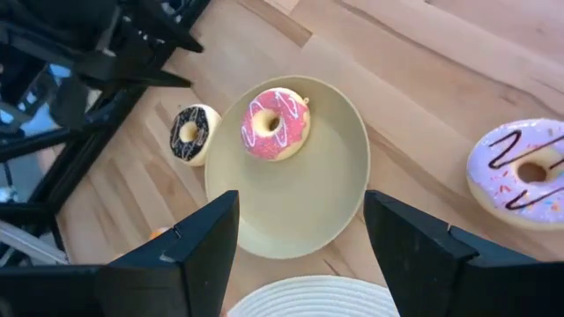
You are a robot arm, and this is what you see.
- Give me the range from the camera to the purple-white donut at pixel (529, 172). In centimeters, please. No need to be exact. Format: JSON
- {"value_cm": 22}
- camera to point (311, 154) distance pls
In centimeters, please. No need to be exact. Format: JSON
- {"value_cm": 32}
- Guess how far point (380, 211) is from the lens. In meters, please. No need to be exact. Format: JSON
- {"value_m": 0.09}
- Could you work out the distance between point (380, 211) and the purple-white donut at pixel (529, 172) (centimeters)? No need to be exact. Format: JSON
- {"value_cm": 20}
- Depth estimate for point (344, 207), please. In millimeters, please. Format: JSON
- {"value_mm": 282}
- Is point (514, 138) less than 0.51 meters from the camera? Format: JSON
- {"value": true}
